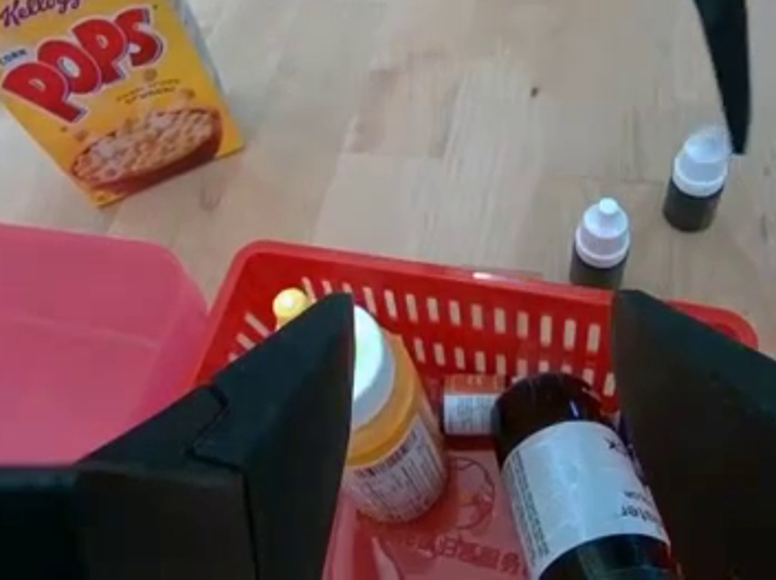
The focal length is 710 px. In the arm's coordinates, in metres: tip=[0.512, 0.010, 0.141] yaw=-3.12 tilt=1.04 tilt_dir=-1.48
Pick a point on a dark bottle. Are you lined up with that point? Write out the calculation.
Dark bottle: pixel (577, 491)
Going straight down, the gripper lands at: (506, 539)
Offset right in the image ≈ 0.019 m
Offset up in the image ≈ -0.001 m
Image right, in the arm's axes = (cos(yaw), sin(yaw)) = (cos(-3.12), sin(-3.12)) = (-1.000, -0.022)
Image up, in the arm's axes = (-sin(yaw), cos(yaw)) = (0.022, -1.000)
Move = offset right × image right + offset up × image up = 0.019 × (-1.000, -0.022) + (-0.001) × (0.022, -1.000) = (-0.019, 0.001) m
Goal = tip + move = (0.512, 0.010) + (-0.019, 0.001) = (0.493, 0.011) m
Length of the move = √((-0.019)² + 0.001²) = 0.019 m
Lined up (within 0.02 m)? 0.019 < 0.02, so yes
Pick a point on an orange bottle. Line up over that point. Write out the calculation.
Orange bottle: pixel (390, 433)
Going straight down, the gripper lands at: (506, 539)
Offset right in the image ≈ -0.024 m
Offset up in the image ≈ 0.007 m
Image right, in the arm's axes = (cos(yaw), sin(yaw)) = (cos(-3.12), sin(-3.12)) = (-1.000, -0.022)
Image up, in the arm's axes = (-sin(yaw), cos(yaw)) = (0.022, -1.000)
Move = offset right × image right + offset up × image up = -0.024 × (-1.000, -0.022) + 0.007 × (0.022, -1.000) = (0.024, -0.006) m
Goal = tip + move = (0.512, 0.010) + (0.024, -0.006) = (0.536, 0.004) m
Length of the move = √(0.024² + (-0.006)²) = 0.025 m
Lined up already (within 0.02 m)? 0.025 ≥ 0.02, so no
